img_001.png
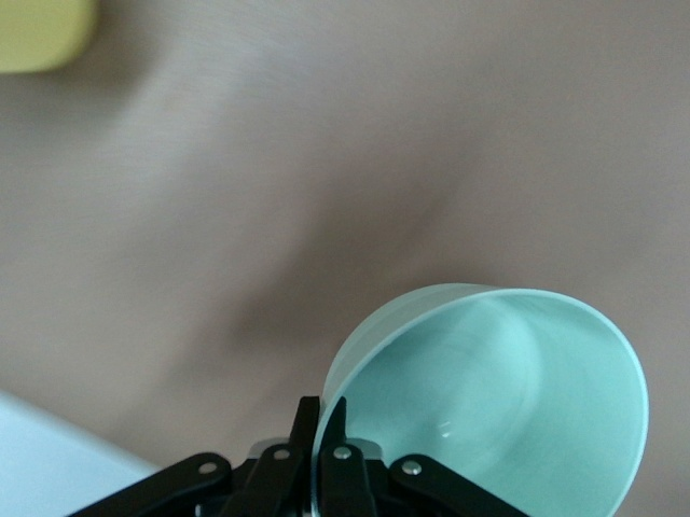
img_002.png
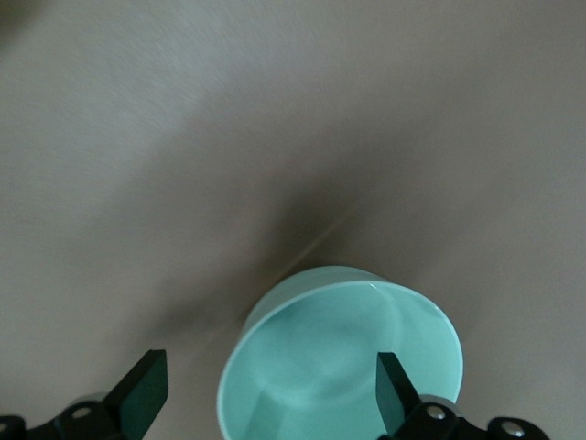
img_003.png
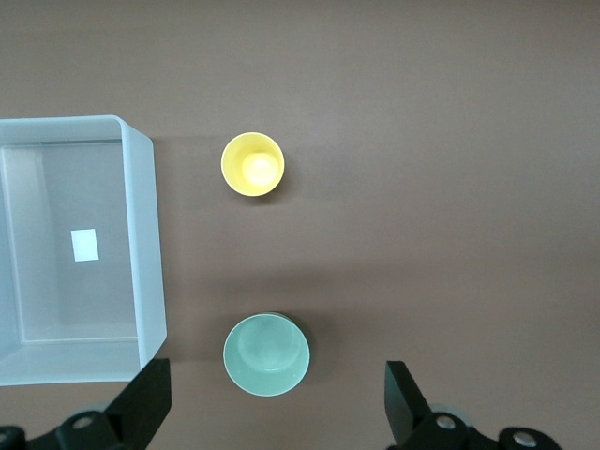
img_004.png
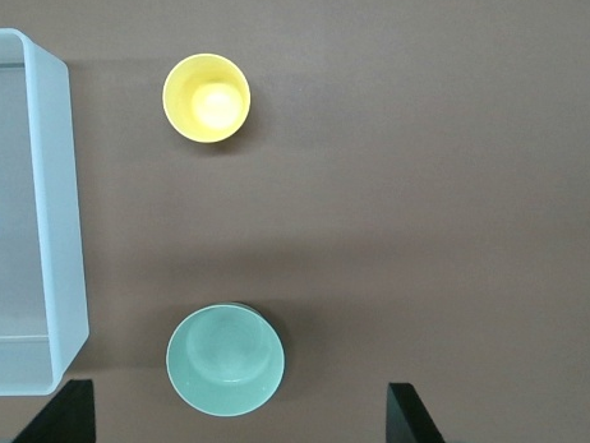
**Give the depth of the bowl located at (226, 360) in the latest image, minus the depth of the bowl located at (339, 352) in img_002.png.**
33.9 cm

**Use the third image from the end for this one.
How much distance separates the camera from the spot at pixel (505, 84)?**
~18.3 cm

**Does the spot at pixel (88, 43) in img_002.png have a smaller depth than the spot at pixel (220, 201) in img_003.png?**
yep

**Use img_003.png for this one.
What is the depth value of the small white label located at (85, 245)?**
~52.8 cm

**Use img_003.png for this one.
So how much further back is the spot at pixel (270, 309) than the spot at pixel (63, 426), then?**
~43.8 cm

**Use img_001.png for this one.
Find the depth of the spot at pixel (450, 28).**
~18.0 cm

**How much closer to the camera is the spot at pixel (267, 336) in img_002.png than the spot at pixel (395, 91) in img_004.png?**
30.9 cm

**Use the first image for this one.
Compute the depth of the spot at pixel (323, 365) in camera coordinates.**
~22.1 cm

